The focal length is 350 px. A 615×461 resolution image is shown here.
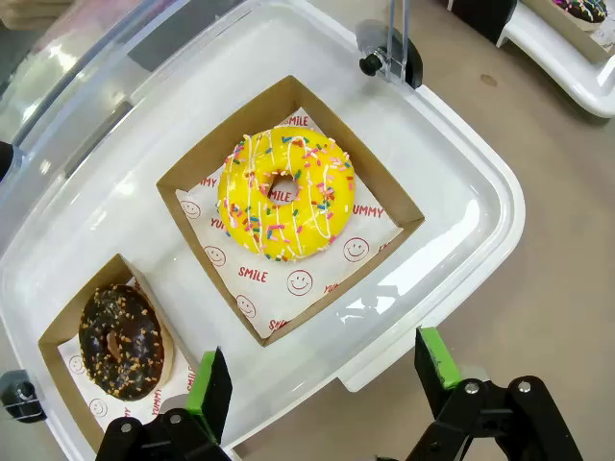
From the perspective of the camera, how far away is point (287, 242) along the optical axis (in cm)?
21.5

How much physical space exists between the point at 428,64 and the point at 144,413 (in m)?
0.378

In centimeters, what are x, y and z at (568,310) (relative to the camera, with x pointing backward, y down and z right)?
(-21.0, 5.9, 20.3)

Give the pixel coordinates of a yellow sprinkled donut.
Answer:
(286, 196)

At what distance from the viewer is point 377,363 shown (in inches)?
8.11

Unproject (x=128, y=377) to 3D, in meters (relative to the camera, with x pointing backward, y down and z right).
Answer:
(-0.214, 0.103, -0.129)

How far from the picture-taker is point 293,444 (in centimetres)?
23.1

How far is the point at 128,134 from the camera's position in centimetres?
28.4

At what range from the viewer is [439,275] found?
0.725ft

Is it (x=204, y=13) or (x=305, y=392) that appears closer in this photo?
(x=305, y=392)

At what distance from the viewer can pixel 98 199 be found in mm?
285

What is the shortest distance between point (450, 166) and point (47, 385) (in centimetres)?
41.3

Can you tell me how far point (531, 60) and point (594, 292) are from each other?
0.209m

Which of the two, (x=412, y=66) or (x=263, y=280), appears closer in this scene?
(x=412, y=66)

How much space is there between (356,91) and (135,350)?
25.5cm

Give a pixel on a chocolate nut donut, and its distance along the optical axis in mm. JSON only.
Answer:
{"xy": [121, 339], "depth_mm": 216}

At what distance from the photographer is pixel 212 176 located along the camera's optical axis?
0.865 ft

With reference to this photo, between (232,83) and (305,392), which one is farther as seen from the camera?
(232,83)

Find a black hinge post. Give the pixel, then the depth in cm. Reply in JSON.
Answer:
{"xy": [369, 65], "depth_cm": 21.2}

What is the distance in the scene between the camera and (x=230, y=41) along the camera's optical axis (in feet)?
0.927
